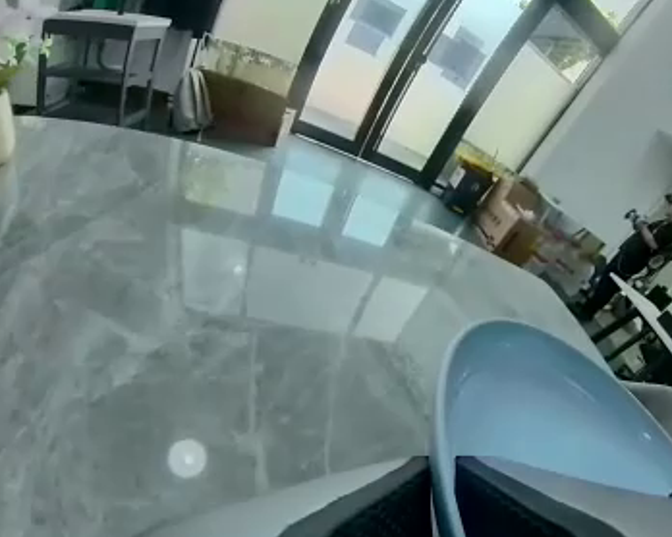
Checking: how far is the spot at (x=290, y=414) from my camera right now?
A) 34 cm
B) 18 cm
Answer: B)
What distance is there between the spot at (x=261, y=431) and the spot at (x=290, y=414)? I need it in centimeters. Round it.
Answer: 2 cm
What depth would a depth sensor at the camera report for the spot at (x=553, y=207)?
A) 511 cm
B) 61 cm
C) 123 cm
D) 251 cm
Answer: D)
Less than 400 cm between the lens and the spot at (x=365, y=53)?
A) No
B) Yes
Answer: B)
How far do you reckon the spot at (x=566, y=358) is from the spot at (x=365, y=53)?
A) 144 cm
B) 68 cm
C) 306 cm
Answer: C)
From the camera, how far is the spot at (x=304, y=364)?
A) 44 cm
B) 22 cm
Answer: B)
Give the depth of the spot at (x=261, y=431) relative to the camera.
A) 11 cm
B) 17 cm
Answer: B)
Taking depth into account, what's the distance between the spot at (x=252, y=126) and the spot at (x=304, y=364)?
A) 177 cm
B) 256 cm
Answer: B)
